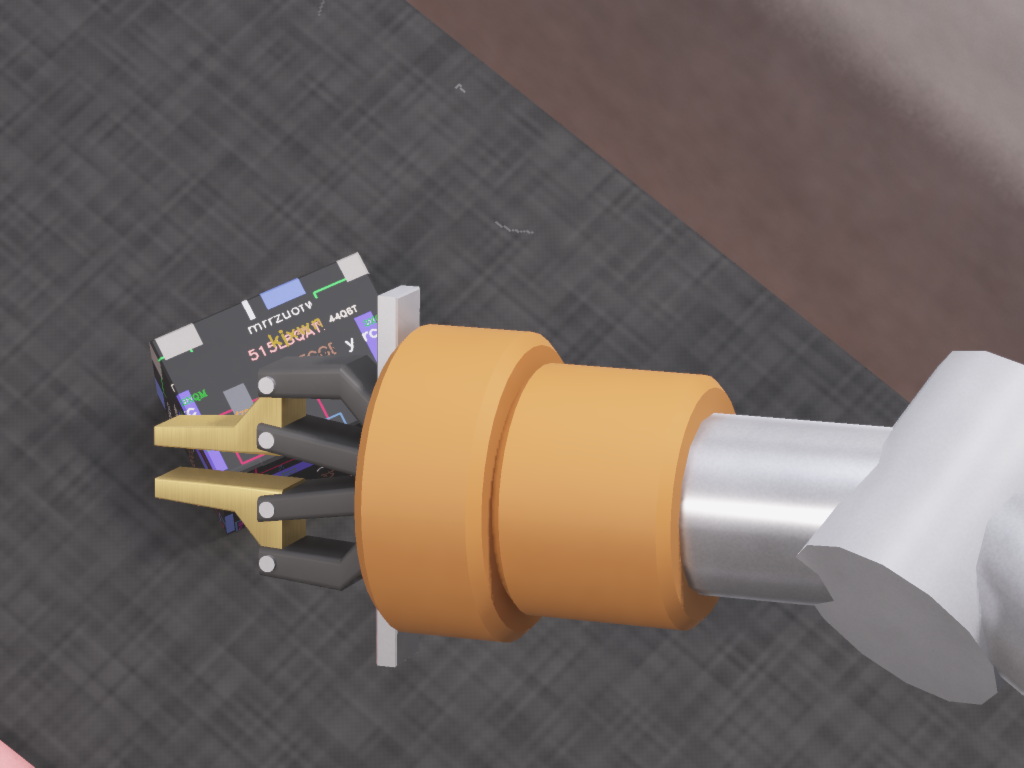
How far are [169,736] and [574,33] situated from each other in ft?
2.48

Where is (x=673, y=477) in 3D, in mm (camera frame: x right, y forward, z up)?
(41, 1122, -24)

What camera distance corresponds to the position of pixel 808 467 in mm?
1120

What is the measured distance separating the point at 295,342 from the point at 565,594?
0.23 m

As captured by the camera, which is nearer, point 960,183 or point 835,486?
point 835,486

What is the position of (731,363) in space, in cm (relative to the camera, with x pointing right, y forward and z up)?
(6.9, 138.5, 0.6)

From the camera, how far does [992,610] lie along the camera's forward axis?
3.567ft

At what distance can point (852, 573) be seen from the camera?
110.5cm

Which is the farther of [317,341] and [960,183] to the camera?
[960,183]

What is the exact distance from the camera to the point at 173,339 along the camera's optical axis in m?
1.34

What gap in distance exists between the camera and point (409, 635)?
118.8 cm

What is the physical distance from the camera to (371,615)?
134.8cm

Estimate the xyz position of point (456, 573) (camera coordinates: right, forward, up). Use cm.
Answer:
(-1.4, 113.6, -4.9)

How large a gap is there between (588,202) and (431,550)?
0.968ft

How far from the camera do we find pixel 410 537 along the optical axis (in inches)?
44.74

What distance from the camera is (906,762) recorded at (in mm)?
1328

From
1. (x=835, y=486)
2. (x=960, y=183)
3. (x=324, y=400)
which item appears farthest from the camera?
(x=960, y=183)

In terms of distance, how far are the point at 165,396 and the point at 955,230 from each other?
1.987ft

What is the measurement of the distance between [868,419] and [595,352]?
0.09 m

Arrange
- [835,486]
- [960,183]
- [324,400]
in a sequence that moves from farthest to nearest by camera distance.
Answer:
1. [960,183]
2. [324,400]
3. [835,486]

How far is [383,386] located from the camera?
3.758ft

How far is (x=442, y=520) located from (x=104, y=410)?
0.27 meters
